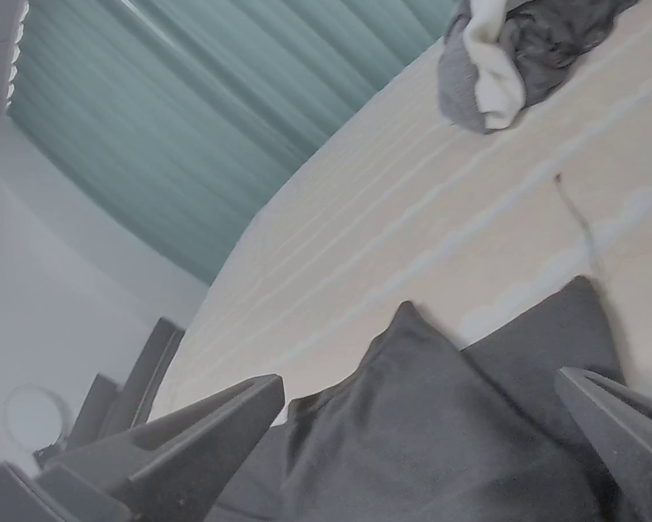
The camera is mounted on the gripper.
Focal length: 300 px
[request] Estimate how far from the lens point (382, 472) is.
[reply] 13.7 centimetres
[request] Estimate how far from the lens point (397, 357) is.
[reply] 17.8 centimetres
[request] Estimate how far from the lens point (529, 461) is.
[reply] 8.3 centimetres
